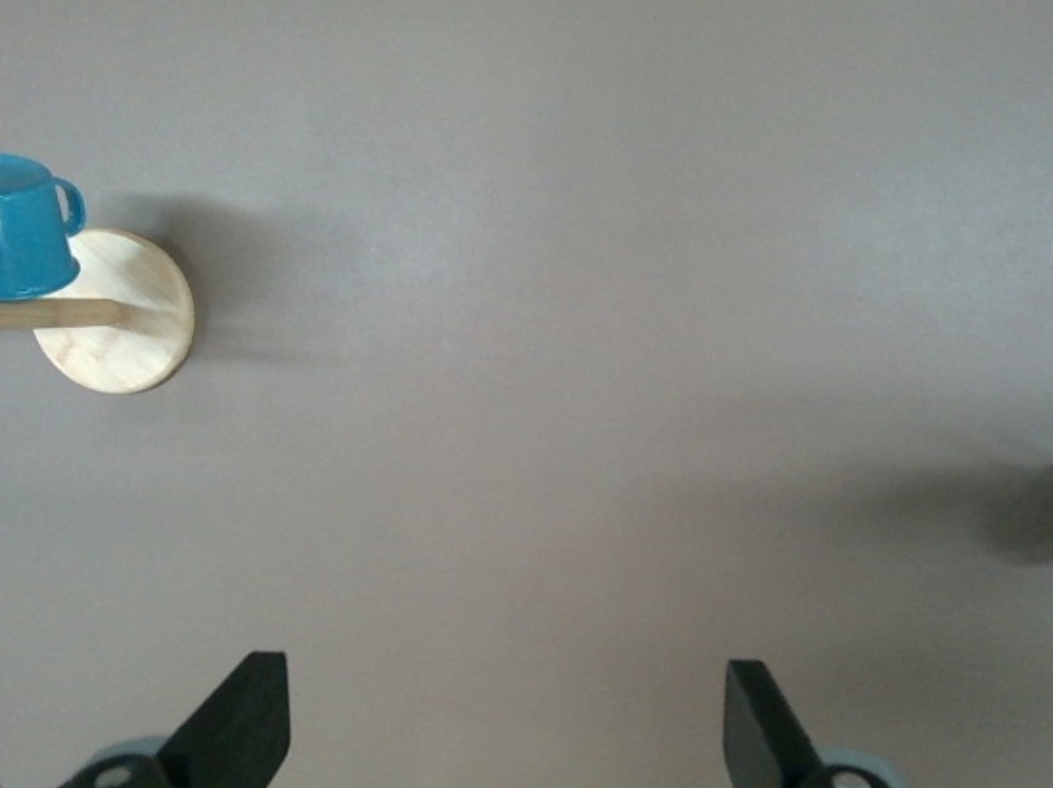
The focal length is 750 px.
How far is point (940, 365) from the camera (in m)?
0.586
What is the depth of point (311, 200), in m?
0.581
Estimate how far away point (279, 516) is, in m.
0.621
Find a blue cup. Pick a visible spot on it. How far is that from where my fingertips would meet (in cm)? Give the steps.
Where the fingertips would meet: at (507, 701), depth ≈ 16.4 cm
Blue cup: at (0, 225), depth ≈ 43.6 cm
Ahead = object depth - fingertip depth = 43.6 - 16.4 = 27.2 cm
Right of the fingertips ≈ -31.7 cm
Down from the fingertips ≈ -17.8 cm
Total distance = √(ahead² + right² + down²) = √(27.2² + (-31.7)² + (-17.8)²) = 45.4 cm
